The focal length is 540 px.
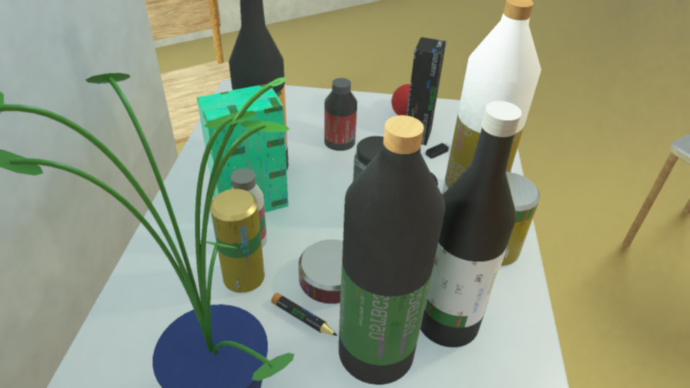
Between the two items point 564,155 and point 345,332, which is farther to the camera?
point 564,155

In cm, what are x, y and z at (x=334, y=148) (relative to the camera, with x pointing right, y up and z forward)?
(-1.7, 7.6, 91.1)

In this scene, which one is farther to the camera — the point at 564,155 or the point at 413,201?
the point at 564,155

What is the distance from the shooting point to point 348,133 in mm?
893

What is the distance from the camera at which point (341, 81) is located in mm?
858

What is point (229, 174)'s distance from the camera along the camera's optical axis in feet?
2.368

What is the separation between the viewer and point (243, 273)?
2.144 feet

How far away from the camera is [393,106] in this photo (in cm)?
97.0

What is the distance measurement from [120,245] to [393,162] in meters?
0.738

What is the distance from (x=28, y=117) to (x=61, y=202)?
14.7 cm

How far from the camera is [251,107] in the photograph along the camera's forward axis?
2.238 ft

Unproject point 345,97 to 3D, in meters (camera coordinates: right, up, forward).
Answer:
(0.001, 0.153, 0.857)

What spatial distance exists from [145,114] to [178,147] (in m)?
1.403

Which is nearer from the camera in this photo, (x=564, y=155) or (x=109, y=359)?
(x=109, y=359)

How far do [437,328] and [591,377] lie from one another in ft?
4.092

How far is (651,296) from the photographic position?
6.092 ft

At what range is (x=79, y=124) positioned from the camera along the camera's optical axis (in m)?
0.826
